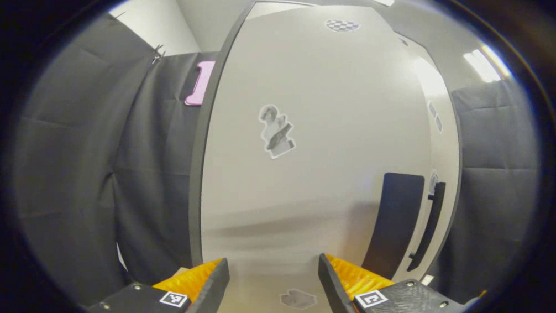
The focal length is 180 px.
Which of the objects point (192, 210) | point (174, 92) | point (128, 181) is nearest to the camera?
point (192, 210)

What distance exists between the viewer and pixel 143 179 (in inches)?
24.86

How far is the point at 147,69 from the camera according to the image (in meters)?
0.73

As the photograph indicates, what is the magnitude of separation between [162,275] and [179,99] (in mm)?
1083

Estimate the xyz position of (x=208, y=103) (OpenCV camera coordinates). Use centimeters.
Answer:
(-10.1, -9.0, 23.5)

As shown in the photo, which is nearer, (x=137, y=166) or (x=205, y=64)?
(x=137, y=166)

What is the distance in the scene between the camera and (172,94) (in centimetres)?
75.0

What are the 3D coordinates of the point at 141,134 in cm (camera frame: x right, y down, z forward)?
(-65.7, -14.3, 66.3)

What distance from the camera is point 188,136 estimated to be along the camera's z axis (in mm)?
734

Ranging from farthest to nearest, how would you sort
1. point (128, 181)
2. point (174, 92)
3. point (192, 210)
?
point (174, 92) > point (128, 181) > point (192, 210)

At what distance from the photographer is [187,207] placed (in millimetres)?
677

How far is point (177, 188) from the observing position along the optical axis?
2.230ft

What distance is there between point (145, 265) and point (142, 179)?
1.792ft

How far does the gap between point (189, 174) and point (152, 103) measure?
0.49 m

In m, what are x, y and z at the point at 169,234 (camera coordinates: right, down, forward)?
(-0.511, 0.405, 0.637)

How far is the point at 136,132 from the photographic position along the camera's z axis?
2.143ft

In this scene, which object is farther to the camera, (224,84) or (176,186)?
(176,186)

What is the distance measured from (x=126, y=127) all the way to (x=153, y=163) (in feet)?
0.95

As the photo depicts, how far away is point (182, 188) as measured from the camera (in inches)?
26.95

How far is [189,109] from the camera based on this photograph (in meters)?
0.76

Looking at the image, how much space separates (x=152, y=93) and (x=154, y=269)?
1.09 meters

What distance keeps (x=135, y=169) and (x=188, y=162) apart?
0.915 ft

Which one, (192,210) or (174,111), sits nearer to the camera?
(192,210)
